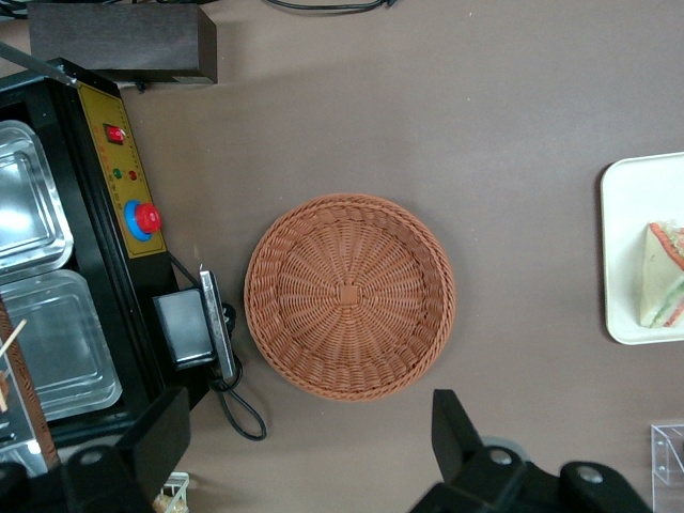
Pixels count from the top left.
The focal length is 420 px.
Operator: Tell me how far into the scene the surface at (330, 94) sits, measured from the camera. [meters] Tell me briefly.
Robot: The surface at (330, 94) has a depth from the camera of 0.590 m.
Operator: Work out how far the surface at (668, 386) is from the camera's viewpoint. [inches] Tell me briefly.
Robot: Measured from the camera, the surface at (668, 386) is 24.0 in away.
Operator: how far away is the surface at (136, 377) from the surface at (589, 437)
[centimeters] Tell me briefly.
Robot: A string stretched from the surface at (589, 437) to the surface at (136, 377) would measure 65.8 cm.
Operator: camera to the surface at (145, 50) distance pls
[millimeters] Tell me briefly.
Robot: From the lens, the surface at (145, 50) is about 534 mm away.
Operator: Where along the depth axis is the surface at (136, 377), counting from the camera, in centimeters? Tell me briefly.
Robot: The range from the camera to the surface at (136, 377) is 52.3 cm.
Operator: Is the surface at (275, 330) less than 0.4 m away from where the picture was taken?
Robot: Nope.
